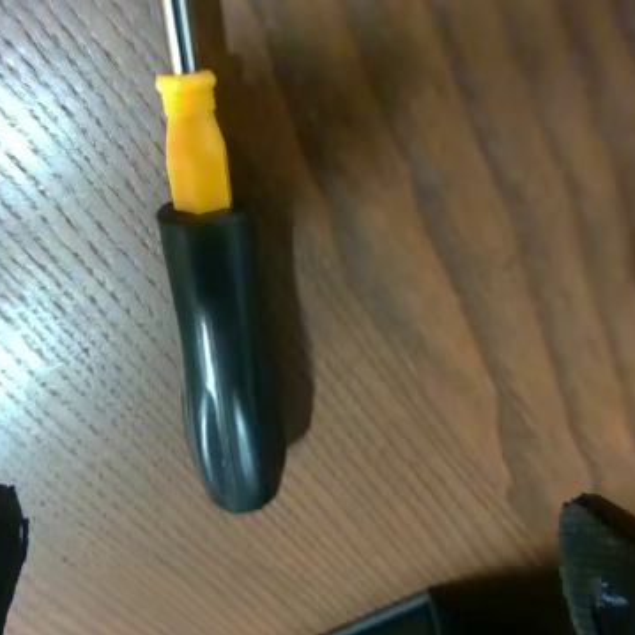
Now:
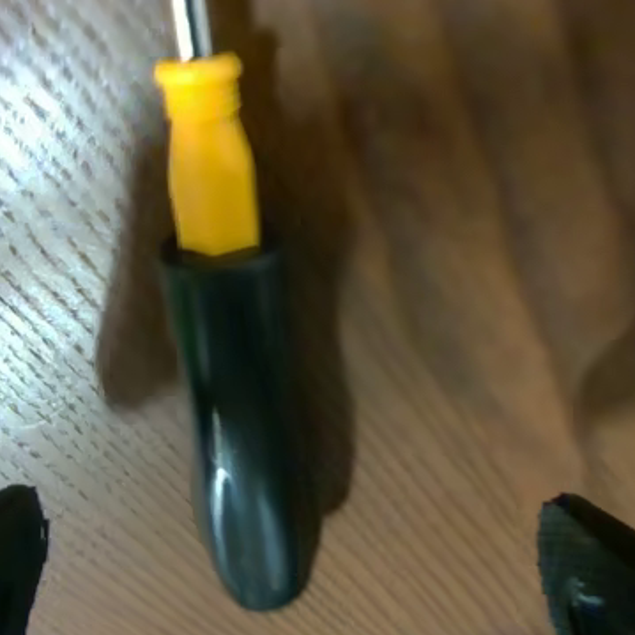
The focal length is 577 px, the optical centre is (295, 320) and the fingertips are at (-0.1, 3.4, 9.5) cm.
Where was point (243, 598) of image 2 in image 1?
[224, 503]
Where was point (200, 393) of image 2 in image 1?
[189, 322]
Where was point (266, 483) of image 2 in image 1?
[241, 392]
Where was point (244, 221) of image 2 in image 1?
[221, 190]
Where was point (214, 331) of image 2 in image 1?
[199, 271]
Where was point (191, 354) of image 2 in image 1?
[181, 293]
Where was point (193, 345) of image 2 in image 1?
[182, 285]
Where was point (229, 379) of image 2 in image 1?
[211, 309]
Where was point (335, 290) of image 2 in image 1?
[292, 251]
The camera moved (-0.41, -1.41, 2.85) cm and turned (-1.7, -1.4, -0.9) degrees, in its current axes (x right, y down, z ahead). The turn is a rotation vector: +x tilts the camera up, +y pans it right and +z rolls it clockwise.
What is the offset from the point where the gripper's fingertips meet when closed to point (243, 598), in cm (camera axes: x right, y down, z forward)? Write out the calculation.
Match in image 1: (224, 503)
Lens distortion: small
Corrected for the turn = (224, 503) rotated by (1.7, 1.4, 0.9) degrees = (236, 483)
Parallax in y = 483 - 598 = -115 px
Pixels from centre = 483 - 320 = 163 px
Depth = (focal length * move down - pixels from centre * move ahead) / parallax = (577 * (-1.41) - 163 * 2.85) / (-115) = (-813.57 - 464.55) / (-115) = -1278.12 / (-115) = 11.1 cm
Right of the camera = (x - centre x) * depth / focal length = (243 - 295) * 11.1 / 577 = -1.0 cm
Down from the camera = (y - centre y) * depth / focal length = (598 - 320) * 11.1 / 577 = 5.3 cm
Offset = (right, down, depth) - fingertips = (-1.0, 5.3, 11.1) - (-0.1, 3.4, 9.5) = (-0.9, 1.9, 1.6) cm
If I closed now, would that point be between the fingertips? no
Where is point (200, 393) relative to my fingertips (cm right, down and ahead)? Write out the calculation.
Match in image 1: (189, 322)
Lens distortion: small
Corrected for the turn = (189, 322) rotated by (1.7, 1.4, 0.9) degrees = (204, 303)
Parallax in y = 303 - 393 = -90 px
Pixels from centre = 303 - 320 = -17 px
Depth = (focal length * move down - pixels from centre * move ahead) / parallax = (577 * (-1.41) - (-17) * 2.85) / (-90) = (-813.57 - (-48.45)) / (-90) = -765.12 / (-90) = 8.5 cm
Right of the camera = (x - centre x) * depth / focal length = (200 - 295) * 8.5 / 577 = -1.4 cm
Down from the camera = (y - centre y) * depth / focal length = (393 - 320) * 8.5 / 577 = 1.1 cm
Offset = (right, down, depth) - fingertips = (-1.4, 1.1, 8.5) - (-0.1, 3.4, 9.5) = (-1.3, -2.3, -1.0) cm
If I closed now, would that point be between the fingertips? no
